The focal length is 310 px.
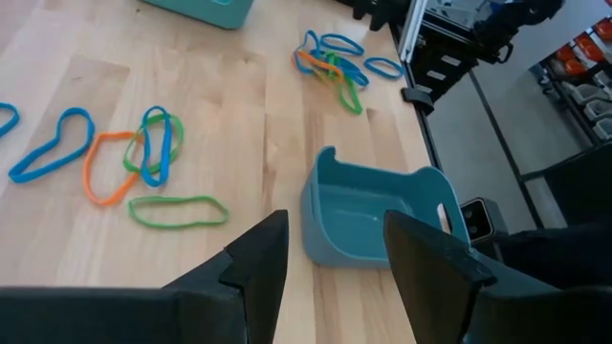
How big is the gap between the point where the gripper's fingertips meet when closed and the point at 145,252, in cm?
18.5

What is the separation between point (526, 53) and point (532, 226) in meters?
2.087

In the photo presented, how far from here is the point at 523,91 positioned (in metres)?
2.821

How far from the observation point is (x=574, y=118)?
8.892 feet

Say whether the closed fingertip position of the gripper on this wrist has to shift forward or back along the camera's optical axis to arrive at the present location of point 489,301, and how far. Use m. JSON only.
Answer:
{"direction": "back", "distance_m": 0.054}

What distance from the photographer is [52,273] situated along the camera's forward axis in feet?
0.669

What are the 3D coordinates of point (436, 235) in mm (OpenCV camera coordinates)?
(35, 16, 84)

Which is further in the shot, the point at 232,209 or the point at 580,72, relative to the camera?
the point at 580,72

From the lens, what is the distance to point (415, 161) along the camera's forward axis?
41.0cm

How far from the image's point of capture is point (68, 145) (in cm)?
24.8

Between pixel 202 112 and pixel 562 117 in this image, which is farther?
pixel 562 117

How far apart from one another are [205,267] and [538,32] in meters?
3.869

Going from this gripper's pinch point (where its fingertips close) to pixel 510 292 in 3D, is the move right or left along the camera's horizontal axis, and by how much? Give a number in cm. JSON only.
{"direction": "right", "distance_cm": 2.6}

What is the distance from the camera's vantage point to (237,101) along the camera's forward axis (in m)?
0.342

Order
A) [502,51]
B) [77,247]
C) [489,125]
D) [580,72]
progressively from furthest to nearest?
[580,72] → [489,125] → [502,51] → [77,247]

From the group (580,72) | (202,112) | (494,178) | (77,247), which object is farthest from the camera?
(580,72)

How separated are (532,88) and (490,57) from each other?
2914mm

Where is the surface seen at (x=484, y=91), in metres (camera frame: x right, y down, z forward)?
(1.433, -0.685, 2.510)

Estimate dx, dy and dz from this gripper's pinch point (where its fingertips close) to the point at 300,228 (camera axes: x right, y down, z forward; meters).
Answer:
(-0.018, 0.032, 0.183)

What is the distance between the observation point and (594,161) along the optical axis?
5.836ft

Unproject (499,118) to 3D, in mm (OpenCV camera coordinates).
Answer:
(1472, -440, 2370)

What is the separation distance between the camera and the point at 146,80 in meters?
0.309

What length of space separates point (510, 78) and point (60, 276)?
345.9 cm

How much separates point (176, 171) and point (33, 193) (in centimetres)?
9.8

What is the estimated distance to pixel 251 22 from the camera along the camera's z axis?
0.422m

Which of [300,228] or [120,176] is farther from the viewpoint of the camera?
[300,228]

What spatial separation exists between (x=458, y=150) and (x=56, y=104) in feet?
6.686
